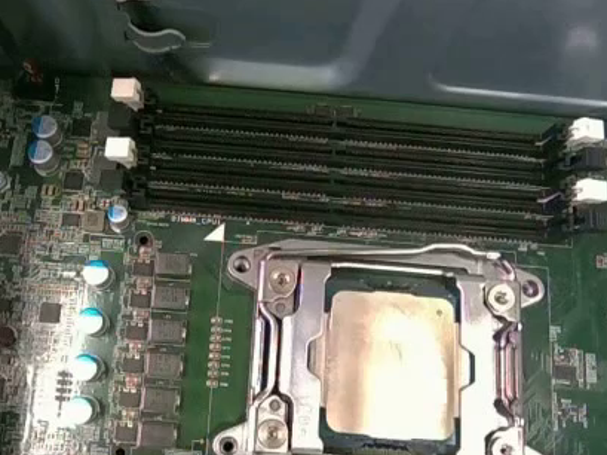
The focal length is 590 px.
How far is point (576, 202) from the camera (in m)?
0.182
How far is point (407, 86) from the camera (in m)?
0.197
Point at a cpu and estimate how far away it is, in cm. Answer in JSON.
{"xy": [389, 366], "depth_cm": 17.5}
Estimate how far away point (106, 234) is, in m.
0.189
